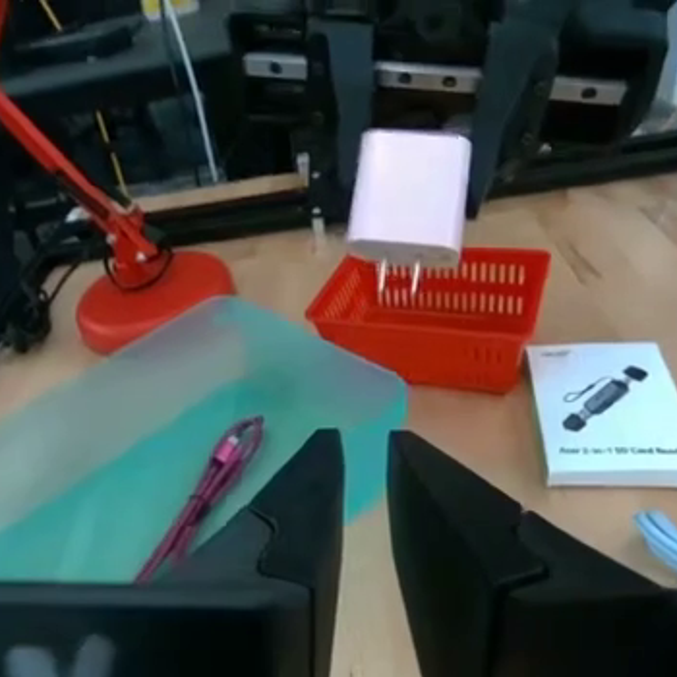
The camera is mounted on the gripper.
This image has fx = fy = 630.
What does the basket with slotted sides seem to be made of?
Plastic
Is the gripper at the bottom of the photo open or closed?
Open, with a gap between its fingers
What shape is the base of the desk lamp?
The lamp's base is round, like a thick disc.
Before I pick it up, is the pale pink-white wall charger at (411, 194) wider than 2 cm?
yep
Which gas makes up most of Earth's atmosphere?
Nitrogen
